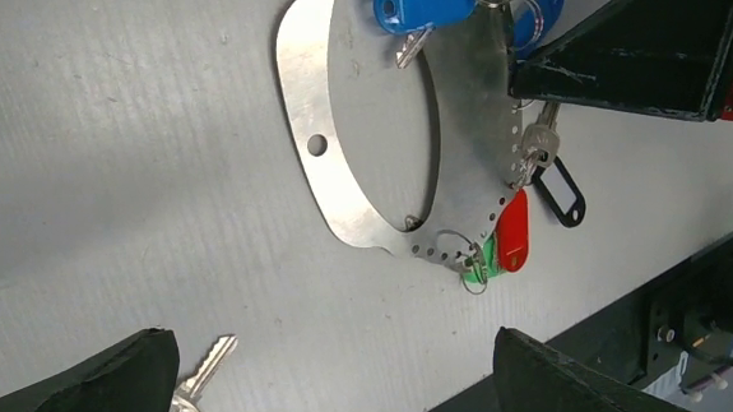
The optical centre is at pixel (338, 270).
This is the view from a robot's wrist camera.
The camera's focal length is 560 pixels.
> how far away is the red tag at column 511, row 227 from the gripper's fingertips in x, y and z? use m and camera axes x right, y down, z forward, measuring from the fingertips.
(0.097, -0.042, 0.155)
